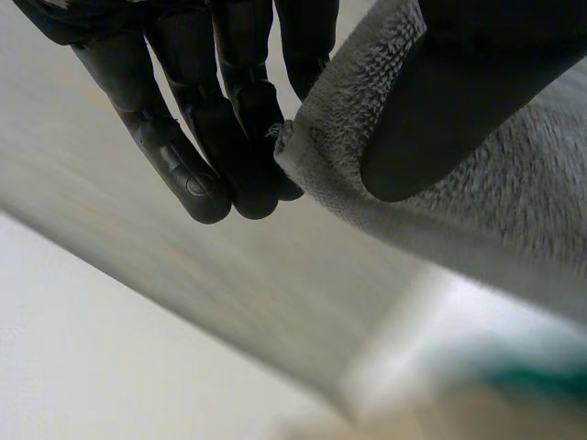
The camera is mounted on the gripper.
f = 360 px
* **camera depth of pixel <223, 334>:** 60.1 centimetres
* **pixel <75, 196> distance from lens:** 52.9 centimetres
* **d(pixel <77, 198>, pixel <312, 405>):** 52.6 centimetres
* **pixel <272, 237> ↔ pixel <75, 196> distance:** 30.0 centimetres
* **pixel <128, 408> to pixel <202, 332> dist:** 18.8 centimetres
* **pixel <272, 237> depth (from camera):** 57.4 centimetres
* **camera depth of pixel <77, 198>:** 53.0 centimetres
